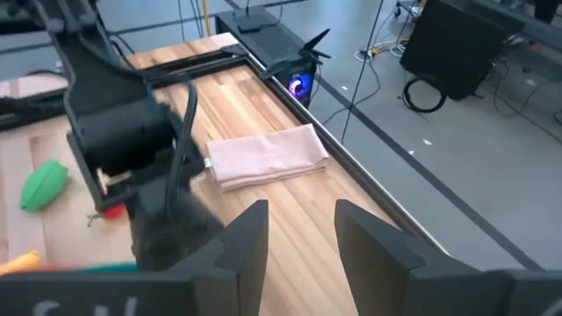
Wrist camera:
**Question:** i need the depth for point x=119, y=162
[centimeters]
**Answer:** about 22 centimeters

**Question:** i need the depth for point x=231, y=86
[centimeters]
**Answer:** about 74 centimeters

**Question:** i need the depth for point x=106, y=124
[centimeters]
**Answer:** about 21 centimeters

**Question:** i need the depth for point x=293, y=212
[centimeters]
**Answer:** about 52 centimeters

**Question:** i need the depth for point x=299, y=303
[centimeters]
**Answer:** about 42 centimeters

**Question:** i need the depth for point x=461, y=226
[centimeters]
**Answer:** about 150 centimeters

